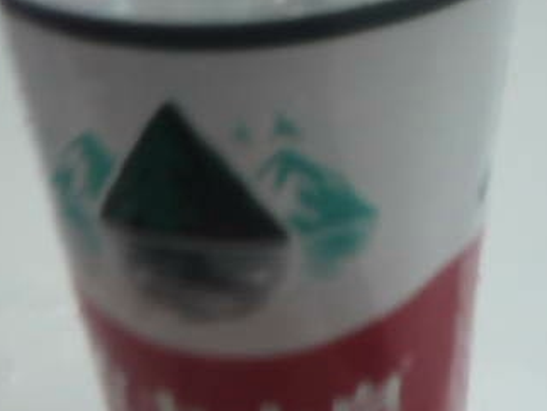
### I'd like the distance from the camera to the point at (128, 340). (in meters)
0.096 m.

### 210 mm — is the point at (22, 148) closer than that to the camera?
No.

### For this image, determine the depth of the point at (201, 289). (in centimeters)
8.6 cm.

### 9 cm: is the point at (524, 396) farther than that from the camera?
Yes.

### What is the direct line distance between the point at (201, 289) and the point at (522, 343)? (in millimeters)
145 mm.

